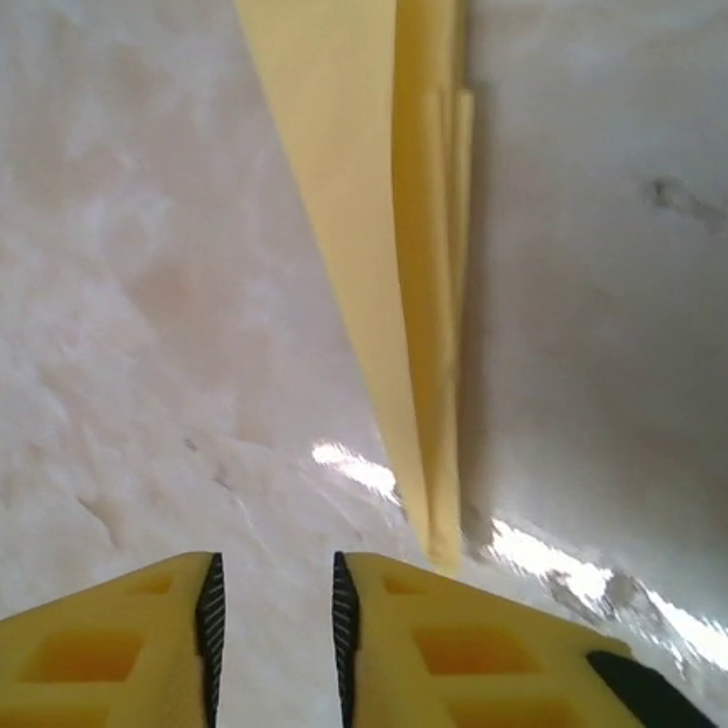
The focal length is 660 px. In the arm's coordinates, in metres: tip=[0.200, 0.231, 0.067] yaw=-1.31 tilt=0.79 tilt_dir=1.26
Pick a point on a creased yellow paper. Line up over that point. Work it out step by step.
Creased yellow paper: pixel (350, 15)
Going straight down, the gripper lands at: (452, 494)
Offset right in the image ≈ -0.024 m
Offset up in the image ≈ 0.104 m
Image right, in the arm's axes = (cos(yaw), sin(yaw)) = (cos(-1.31), sin(-1.31)) = (0.258, -0.966)
Image up, in the arm's axes = (-sin(yaw), cos(yaw)) = (0.966, 0.258)
Move = offset right * image right + offset up * image up = -0.024 * (0.258, -0.966) + 0.104 * (0.966, 0.258) = (0.094, 0.050) m
New position = tip + move = (0.200, 0.231) + (0.094, 0.050) = (0.294, 0.281) m
Length of the move = sqrt(0.094^2 + 0.050^2) = 0.106 m
Lined up before moving (within 0.02 m)? 0.106 >= 0.02, so no
